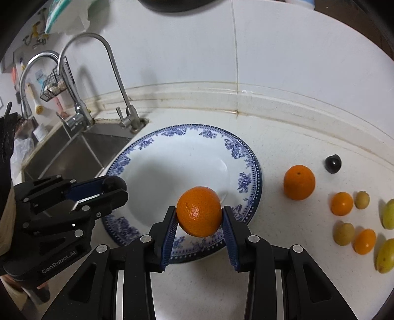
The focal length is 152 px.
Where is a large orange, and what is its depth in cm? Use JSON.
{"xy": [199, 211], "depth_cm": 10.1}
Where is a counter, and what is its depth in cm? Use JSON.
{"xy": [283, 145], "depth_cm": 21.9}
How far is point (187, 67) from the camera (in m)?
0.27
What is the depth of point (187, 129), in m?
0.25
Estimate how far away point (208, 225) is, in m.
0.10
